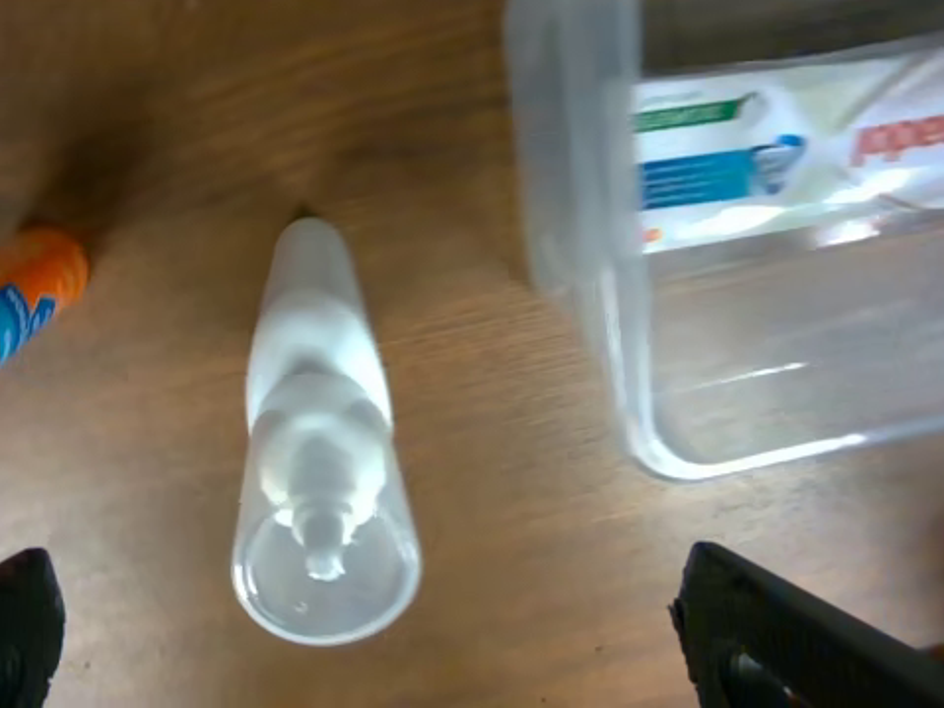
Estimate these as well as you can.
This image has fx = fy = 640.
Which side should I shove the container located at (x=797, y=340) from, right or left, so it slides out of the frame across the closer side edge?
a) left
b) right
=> a) left
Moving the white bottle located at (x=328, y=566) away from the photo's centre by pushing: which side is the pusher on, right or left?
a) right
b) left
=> a) right
